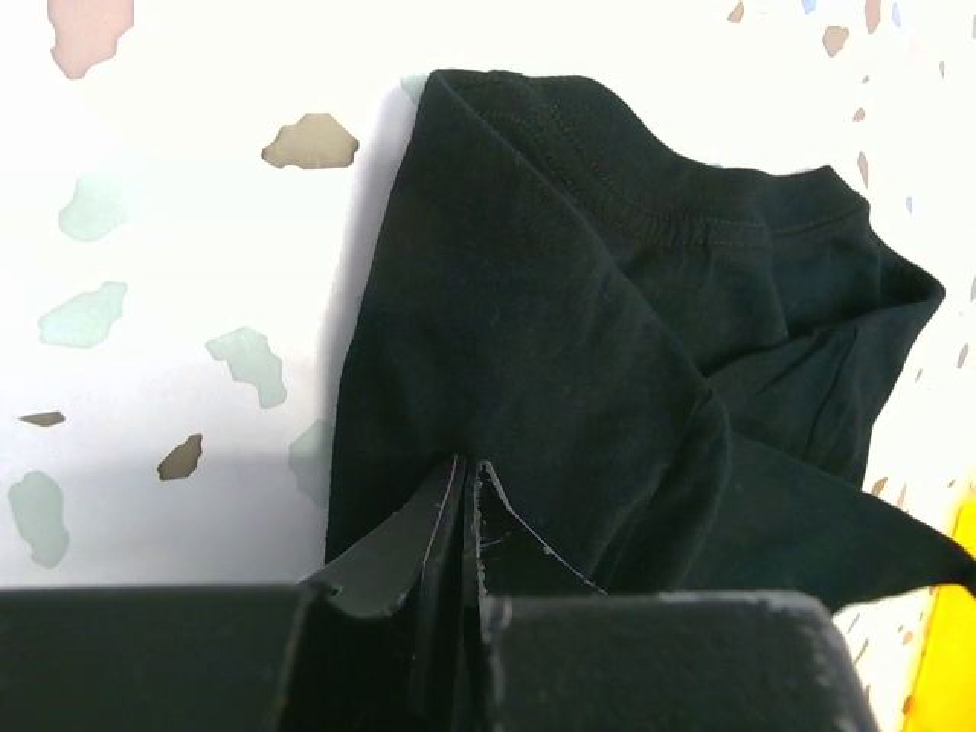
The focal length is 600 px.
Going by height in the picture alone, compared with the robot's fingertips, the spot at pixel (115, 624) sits lower.
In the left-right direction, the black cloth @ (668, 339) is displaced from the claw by 6.0 centimeters to the right.
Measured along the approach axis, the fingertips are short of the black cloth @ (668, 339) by 4.5 centimeters.
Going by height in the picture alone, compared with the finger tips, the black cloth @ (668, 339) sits higher.
